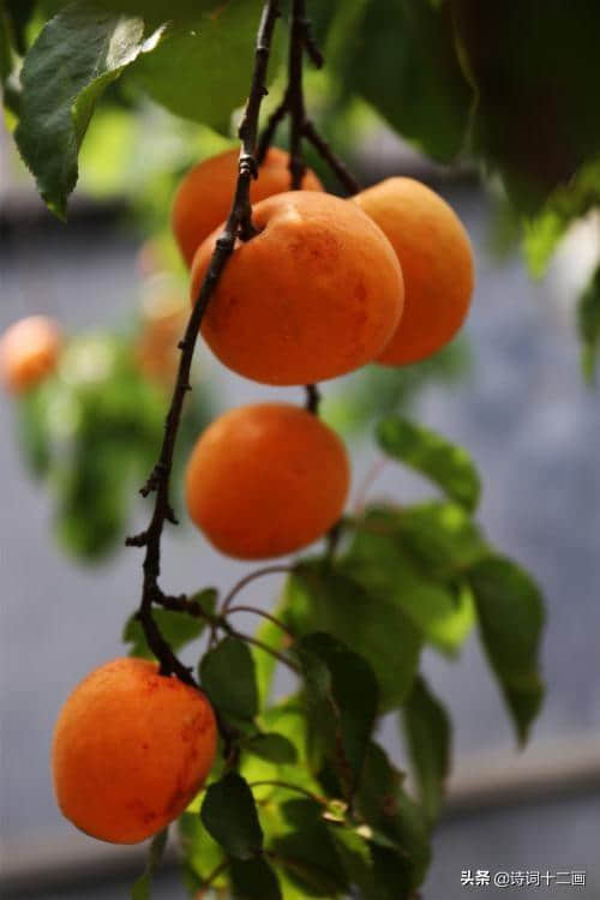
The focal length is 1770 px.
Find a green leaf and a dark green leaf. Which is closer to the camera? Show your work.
Green leaf: pixel (510, 634), depth ≈ 54.3 cm
Dark green leaf: pixel (69, 90), depth ≈ 40.0 cm
Depths: 40.0 < 54.3
Closer: dark green leaf
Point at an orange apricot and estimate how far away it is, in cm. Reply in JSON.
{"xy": [301, 292], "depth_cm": 39.8}
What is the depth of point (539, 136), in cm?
27.6
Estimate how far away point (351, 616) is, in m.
0.521
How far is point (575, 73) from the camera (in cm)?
27.2
